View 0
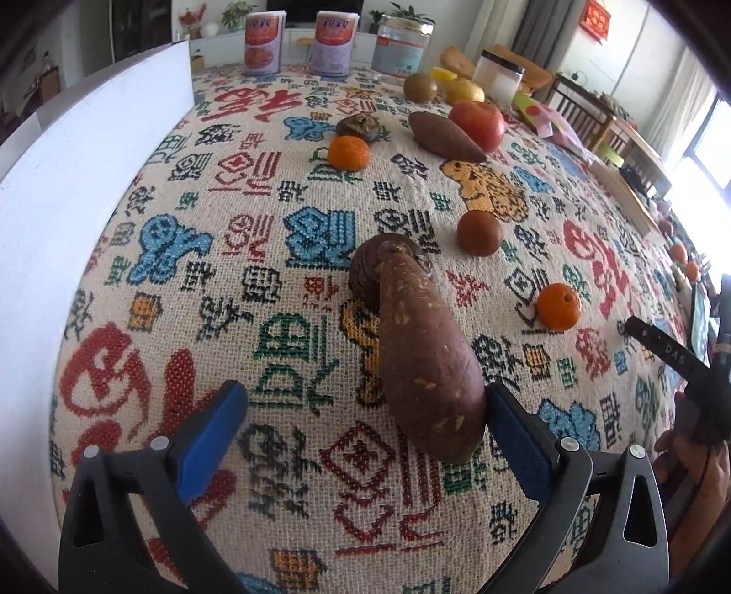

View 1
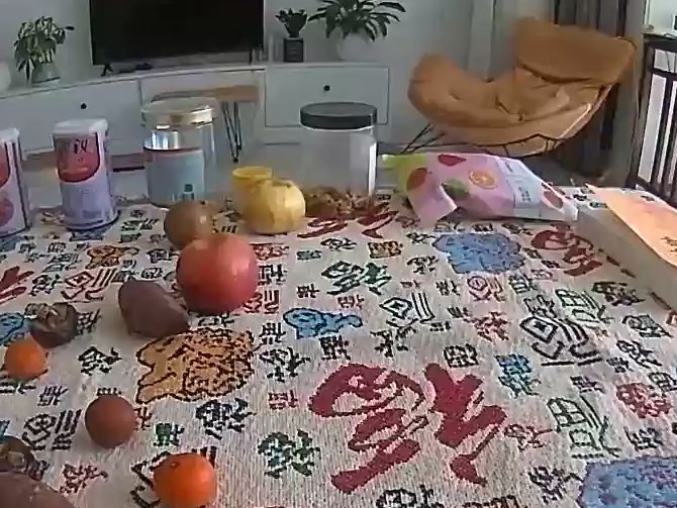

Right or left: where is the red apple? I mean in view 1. left
